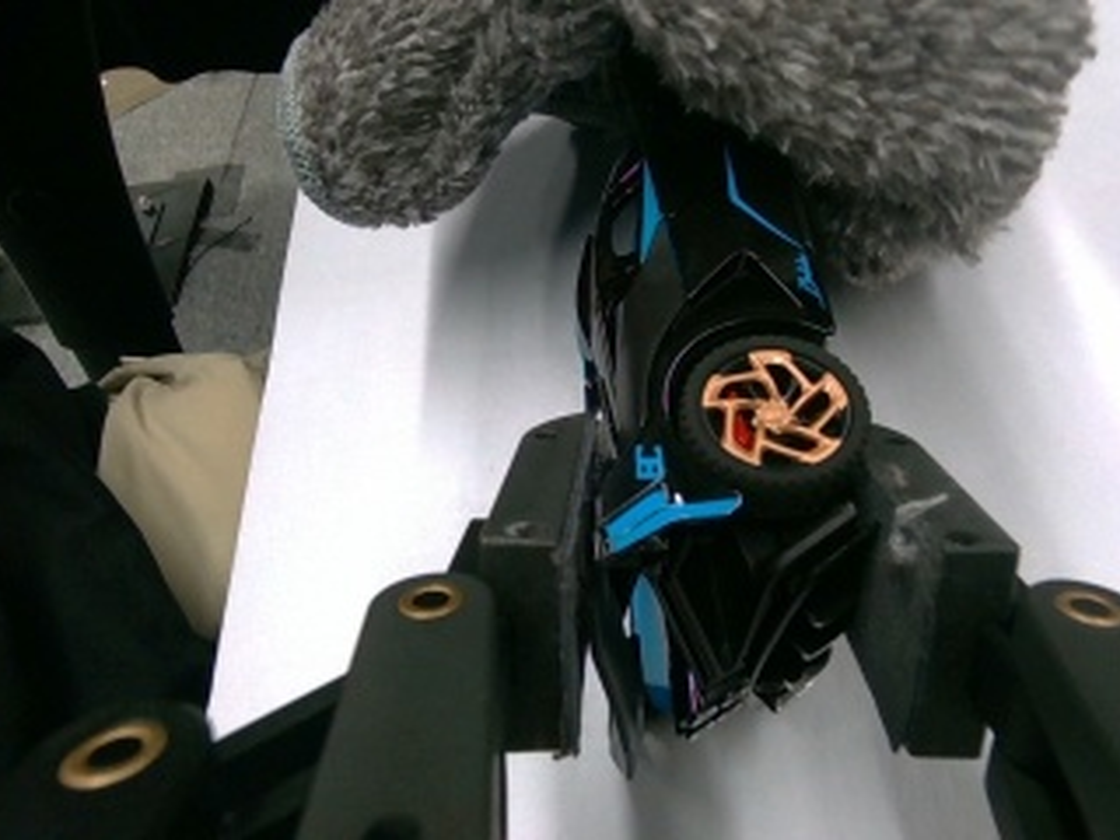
Query: On which side should I place a label so it stays clear of the cloth @ 187,397, left or right?
Result: Right
Query: Suppose a fan blew on the wheel from the side that faces away from the centre of the picture. Which way would it get pushed, right or left?
Result: Left
Query: Gust hitting the cloth @ 187,397 on its outward-facing side: would it move left or right in the photo?
Result: Right
